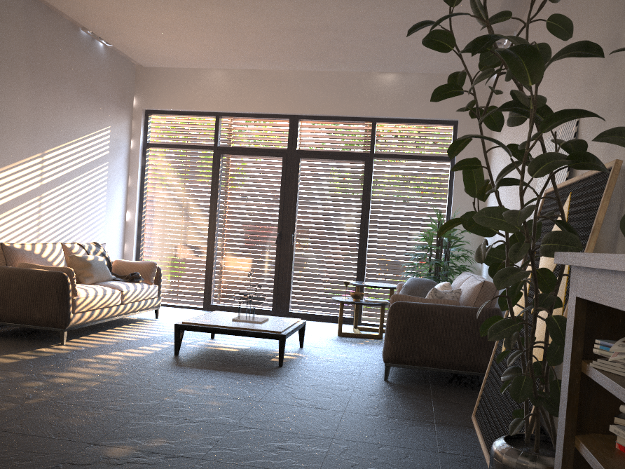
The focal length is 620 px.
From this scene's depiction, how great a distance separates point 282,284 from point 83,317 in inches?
135

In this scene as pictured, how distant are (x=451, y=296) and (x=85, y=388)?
3.14 m

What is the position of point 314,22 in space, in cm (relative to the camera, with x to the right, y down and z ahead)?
(2, -221, 657)

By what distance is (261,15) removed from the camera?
21.3ft

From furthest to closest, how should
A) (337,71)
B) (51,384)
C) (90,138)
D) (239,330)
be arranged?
(337,71)
(90,138)
(239,330)
(51,384)

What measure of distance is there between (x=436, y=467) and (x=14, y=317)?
170 inches

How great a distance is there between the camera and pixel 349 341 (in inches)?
285

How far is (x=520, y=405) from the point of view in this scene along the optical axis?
3.08 metres

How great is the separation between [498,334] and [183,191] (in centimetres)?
747

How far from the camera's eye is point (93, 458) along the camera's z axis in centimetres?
300

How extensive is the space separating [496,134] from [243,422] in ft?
18.0

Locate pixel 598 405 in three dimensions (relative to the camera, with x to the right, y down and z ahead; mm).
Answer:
(887, 532, 1929)

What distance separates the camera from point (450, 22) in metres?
3.12

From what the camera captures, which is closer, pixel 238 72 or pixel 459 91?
pixel 459 91

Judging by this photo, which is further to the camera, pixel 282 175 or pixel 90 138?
pixel 282 175

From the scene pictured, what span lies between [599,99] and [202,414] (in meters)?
2.94

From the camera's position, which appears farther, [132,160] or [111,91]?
[132,160]

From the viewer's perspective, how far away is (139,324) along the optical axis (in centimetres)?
733

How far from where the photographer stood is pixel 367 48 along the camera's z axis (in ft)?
24.1

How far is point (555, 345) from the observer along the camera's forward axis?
2265mm

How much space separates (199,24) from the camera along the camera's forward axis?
6.90m

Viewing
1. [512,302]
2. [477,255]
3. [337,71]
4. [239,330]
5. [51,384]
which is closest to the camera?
[477,255]

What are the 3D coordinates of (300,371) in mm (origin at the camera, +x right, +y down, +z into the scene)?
(-107, 1194, 5376)
